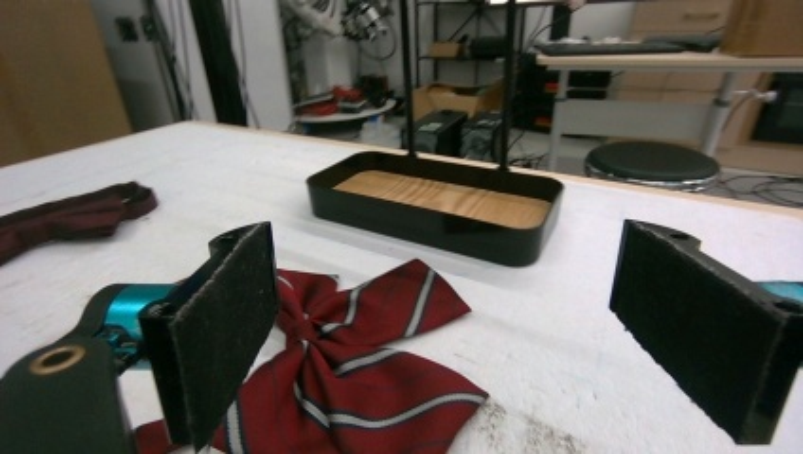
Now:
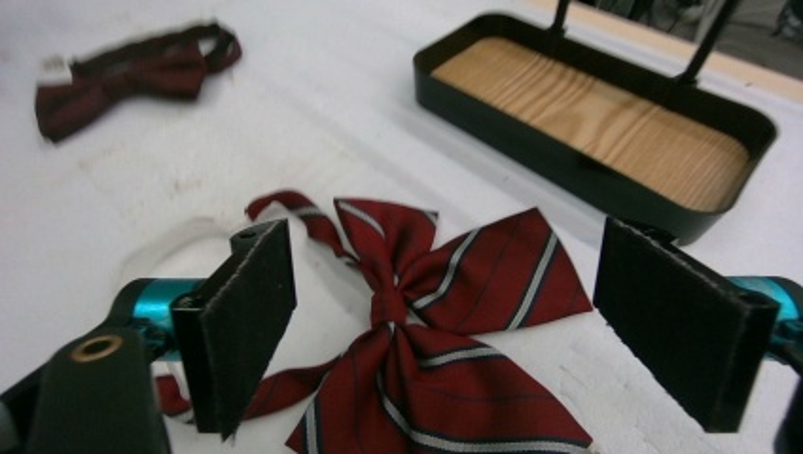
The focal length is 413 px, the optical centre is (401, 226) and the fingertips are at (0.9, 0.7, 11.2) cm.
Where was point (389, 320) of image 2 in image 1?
[302, 339]
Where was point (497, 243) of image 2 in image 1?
[387, 281]
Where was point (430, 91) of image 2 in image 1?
[323, 200]
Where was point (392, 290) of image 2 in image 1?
[303, 321]
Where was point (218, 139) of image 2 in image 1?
[134, 260]
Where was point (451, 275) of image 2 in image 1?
[354, 308]
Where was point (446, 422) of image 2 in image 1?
[361, 405]
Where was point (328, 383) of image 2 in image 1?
[249, 390]
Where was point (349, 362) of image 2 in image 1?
[268, 372]
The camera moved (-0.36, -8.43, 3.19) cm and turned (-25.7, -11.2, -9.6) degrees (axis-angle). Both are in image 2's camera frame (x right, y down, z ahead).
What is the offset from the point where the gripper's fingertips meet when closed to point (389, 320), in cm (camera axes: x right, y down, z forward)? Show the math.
Match in image 1: (302, 339)
Lens distortion: small
With the camera's turn undone = (302, 339) rotated by (25.7, 11.2, 9.6) degrees = (385, 139)
Shift in y = 139 - 320 = -181 px
Pixels from centre = 139 - 226 = -87 px
Depth = (focal length * move down - pixels from centre * move ahead) / shift = (413 * (-8.43) - (-87) * 3.19) / (-181) = (-3481.59 - (-277.53)) / (-181) = -3204.06 / (-181) = 17.7 cm
Right of the camera = (x - centre x) * depth / focal length = (389 - 401) * 17.7 / 413 = -0.5 cm
Down from the camera = (y - centre y) * depth / focal length = (320 - 226) * 17.7 / 413 = 4.0 cm
From the fingertips = (right, down, depth) - fingertips = (-0.5, 4.0, 17.7) - (0.9, 0.7, 11.2) = (-1.4, 3.3, 6.5) cm
Between the fingers? no
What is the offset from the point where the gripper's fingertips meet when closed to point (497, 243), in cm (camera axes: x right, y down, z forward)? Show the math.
Match in image 1: (387, 281)
Lens distortion: small
With the camera's turn undone = (387, 281) rotated by (25.7, 11.2, 9.6) degrees = (477, 95)
Shift in y = 95 - 243 = -148 px
Pixels from centre = 95 - 226 = -131 px
Depth = (focal length * move down - pixels from centre * move ahead) / shift = (413 * (-8.43) - (-131) * 3.19) / (-148) = (-3481.59 - (-417.89)) / (-148) = -3063.7 / (-148) = 20.7 cm
Right of the camera = (x - centre x) * depth / focal length = (497 - 401) * 20.7 / 413 = 4.8 cm
Down from the camera = (y - centre y) * depth / focal length = (243 - 226) * 20.7 / 413 = 0.9 cm
From the fingertips = (right, down, depth) - fingertips = (4.8, 0.9, 20.7) - (0.9, 0.7, 11.2) = (3.9, 0.2, 9.5) cm
Between the fingers? no
